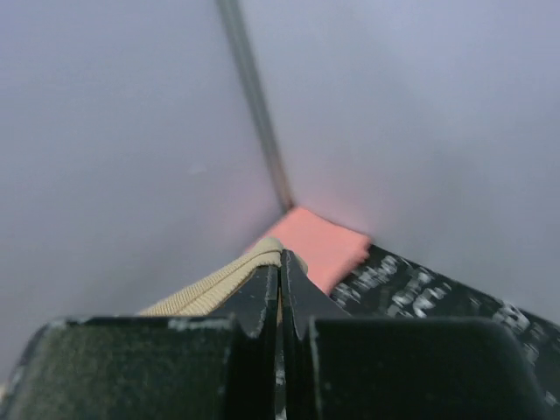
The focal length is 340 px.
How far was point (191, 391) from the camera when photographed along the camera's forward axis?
0.098ft

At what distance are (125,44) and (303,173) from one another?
438 millimetres

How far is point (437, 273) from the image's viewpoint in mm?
704

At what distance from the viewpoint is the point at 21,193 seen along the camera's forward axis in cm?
49.1

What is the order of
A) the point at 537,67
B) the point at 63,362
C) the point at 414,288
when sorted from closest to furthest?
the point at 63,362, the point at 537,67, the point at 414,288

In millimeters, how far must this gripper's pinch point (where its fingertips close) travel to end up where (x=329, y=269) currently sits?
609

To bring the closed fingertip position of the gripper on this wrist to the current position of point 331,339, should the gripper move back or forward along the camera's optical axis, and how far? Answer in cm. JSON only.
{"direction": "back", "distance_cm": 11.6}

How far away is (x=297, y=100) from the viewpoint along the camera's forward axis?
66.2cm

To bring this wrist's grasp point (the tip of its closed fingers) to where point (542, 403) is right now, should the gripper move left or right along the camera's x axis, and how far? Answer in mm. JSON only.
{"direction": "right", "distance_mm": 25}

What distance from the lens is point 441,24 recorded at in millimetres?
416

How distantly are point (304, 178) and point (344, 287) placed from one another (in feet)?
0.879

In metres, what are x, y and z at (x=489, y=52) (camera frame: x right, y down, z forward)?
(0.244, -0.191, 0.401)

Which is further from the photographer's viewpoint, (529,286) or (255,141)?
(255,141)

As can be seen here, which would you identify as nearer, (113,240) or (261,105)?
(113,240)

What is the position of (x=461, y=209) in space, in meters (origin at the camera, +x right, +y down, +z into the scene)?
(0.296, -0.007, 0.566)

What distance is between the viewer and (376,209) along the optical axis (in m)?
0.710

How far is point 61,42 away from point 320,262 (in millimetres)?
594

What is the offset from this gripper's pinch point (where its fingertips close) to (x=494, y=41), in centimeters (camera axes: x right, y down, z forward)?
(24.5, -21.8, 24.1)

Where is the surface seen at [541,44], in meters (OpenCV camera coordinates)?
(0.277, -0.182, 0.365)

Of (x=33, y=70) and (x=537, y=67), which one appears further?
(x=33, y=70)

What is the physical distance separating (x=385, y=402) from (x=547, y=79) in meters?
0.482

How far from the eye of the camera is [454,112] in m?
0.473

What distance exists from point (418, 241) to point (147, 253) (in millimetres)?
539

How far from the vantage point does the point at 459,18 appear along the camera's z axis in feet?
1.313

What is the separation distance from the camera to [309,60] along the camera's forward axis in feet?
1.918

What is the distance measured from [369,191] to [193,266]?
1.364ft

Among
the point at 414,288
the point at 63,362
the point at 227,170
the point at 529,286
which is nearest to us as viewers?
the point at 63,362
